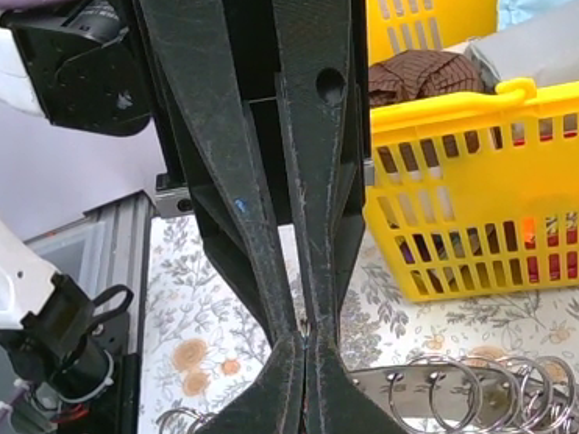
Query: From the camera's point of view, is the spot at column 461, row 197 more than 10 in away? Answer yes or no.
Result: yes
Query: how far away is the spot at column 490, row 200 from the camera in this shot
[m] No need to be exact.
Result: About 0.47 m from the camera.
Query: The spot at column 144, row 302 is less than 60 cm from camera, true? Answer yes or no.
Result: no
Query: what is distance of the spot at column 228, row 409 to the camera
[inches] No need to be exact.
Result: It's 4 in away.
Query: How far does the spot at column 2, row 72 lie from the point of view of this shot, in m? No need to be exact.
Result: Maybe 0.31 m.
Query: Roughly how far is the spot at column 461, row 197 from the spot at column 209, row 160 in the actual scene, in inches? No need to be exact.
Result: 13 in or so.
